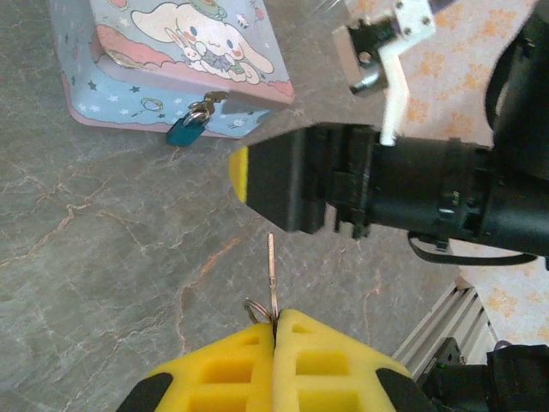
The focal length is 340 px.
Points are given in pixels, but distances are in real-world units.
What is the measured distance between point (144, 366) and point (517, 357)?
0.399 m

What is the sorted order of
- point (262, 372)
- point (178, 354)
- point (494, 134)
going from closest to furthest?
point (262, 372) < point (494, 134) < point (178, 354)

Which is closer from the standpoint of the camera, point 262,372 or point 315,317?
point 262,372

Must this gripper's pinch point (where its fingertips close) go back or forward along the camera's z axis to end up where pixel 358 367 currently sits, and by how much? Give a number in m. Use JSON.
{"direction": "back", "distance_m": 0.029}

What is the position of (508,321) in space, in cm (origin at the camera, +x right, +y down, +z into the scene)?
(47.2, 22.7, 66.2)

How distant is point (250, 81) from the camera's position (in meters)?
0.273

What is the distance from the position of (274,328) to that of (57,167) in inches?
8.04

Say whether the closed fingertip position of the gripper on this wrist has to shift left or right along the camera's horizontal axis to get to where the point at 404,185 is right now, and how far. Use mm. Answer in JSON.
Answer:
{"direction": "right", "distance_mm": 72}

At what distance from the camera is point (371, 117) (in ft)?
2.055

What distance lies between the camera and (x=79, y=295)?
0.670 ft

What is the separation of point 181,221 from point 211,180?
0.176ft

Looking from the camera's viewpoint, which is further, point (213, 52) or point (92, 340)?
point (213, 52)

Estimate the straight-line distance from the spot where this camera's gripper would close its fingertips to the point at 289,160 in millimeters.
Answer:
110

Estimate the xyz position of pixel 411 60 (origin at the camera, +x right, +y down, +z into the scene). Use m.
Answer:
(0.305, -0.316, 0.724)

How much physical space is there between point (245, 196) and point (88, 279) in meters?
0.112

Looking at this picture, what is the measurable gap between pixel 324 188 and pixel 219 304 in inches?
5.49

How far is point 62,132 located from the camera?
23.0cm

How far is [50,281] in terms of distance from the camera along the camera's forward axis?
0.196m

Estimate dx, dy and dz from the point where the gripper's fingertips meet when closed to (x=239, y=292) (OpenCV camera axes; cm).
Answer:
(-2.7, 3.8, 19.3)

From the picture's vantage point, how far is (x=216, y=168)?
316 mm

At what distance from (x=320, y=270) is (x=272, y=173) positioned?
0.673ft

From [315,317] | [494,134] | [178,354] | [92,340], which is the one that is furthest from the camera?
[315,317]

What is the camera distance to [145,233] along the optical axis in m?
0.247

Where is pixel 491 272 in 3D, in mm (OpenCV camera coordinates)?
(444, 132, 672)

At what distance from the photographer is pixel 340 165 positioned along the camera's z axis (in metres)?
0.182

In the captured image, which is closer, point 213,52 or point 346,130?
point 346,130

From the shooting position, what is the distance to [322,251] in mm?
385
